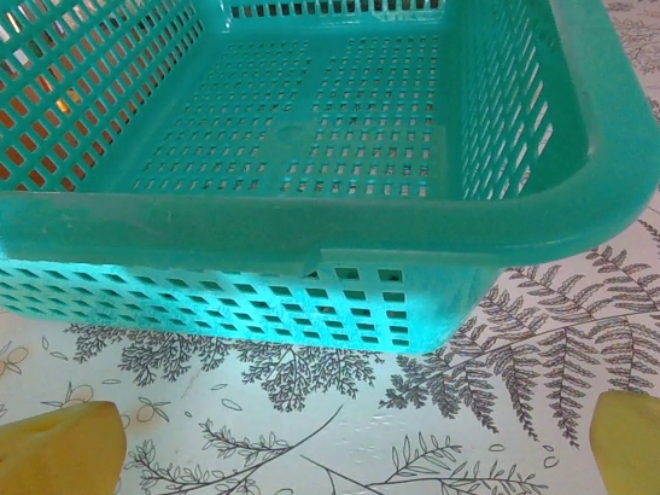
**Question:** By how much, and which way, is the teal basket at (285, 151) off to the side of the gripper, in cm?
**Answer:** left by 3.8cm

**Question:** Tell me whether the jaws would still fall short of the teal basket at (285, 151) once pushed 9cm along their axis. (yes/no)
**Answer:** yes

